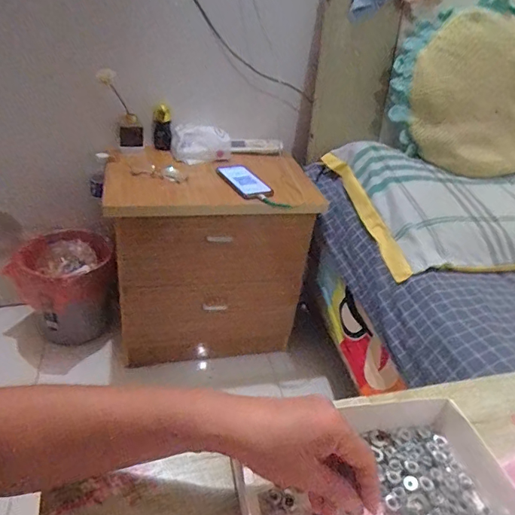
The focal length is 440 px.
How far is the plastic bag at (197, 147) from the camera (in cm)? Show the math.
Edges: (171, 144), (231, 144)
Real size ≈ 13.8 cm
Apparent size = 231 - 171 = 60 px
Depth = focal length · real size / apparent size = 440 · 13.8 / 60 = 101.2 cm
